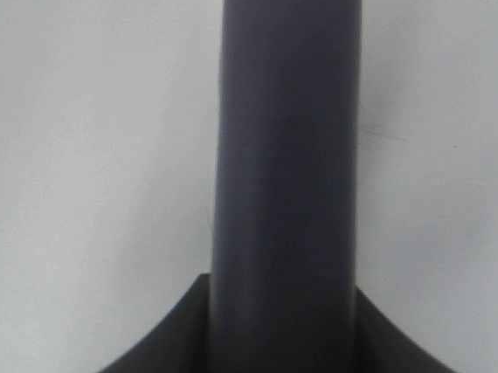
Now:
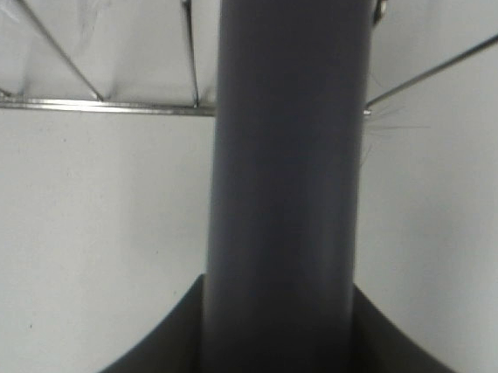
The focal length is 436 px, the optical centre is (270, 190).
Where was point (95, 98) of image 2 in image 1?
out of view
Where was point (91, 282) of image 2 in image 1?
[407, 124]
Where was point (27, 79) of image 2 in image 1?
out of view
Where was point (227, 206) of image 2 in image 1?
moved
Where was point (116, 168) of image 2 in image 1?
[457, 33]
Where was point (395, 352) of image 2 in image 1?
on the gripper
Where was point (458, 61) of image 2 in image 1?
out of view
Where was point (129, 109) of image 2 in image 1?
out of view
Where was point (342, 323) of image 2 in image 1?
on the gripper
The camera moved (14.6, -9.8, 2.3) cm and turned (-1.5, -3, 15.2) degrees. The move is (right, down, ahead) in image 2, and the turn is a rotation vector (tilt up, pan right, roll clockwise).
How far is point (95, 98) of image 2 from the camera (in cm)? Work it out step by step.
Match in image 1: out of view, so can't triangulate
Depth by eye ≈ 18.6 cm
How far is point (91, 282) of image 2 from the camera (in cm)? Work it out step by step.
Match in image 1: (407, 124)
Lens distortion: small
Without the rotation = (407, 124) rotated by (1.5, 3, -15.2) degrees = (409, 74)
Parallax in x = 409 - 91 = 318 px
Pixels from centre = 409 - 270 = 139 px
Depth = (focal length * move right - pixels from centre * move ahead) / parallax = (436 * 14.6 - 139 * 2.3) / 318 = (6365.6 - 319.7) / 318 = 6045.9 / 318 = 19.0 cm
